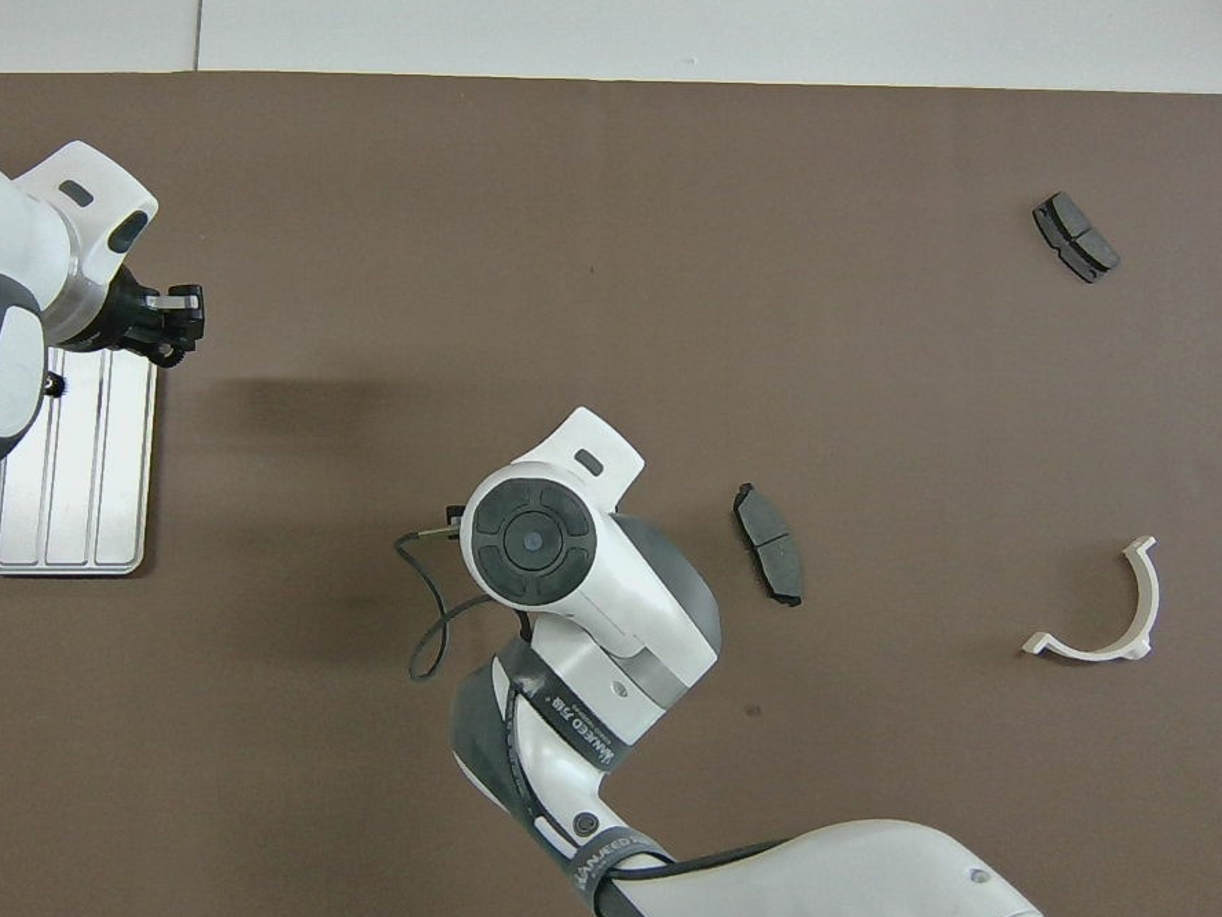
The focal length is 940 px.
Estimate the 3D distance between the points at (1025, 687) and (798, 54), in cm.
64.3
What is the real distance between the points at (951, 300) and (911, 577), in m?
0.266
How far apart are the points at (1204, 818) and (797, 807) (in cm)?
36.8
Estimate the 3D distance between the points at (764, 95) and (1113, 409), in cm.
45.0
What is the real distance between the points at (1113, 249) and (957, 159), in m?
0.171
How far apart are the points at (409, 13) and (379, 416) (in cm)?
40.8
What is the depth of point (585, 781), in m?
0.549
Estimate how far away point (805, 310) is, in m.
0.898
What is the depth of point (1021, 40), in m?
0.945
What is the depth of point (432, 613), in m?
0.856
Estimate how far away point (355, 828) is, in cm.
82.8
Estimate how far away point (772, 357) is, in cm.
89.3
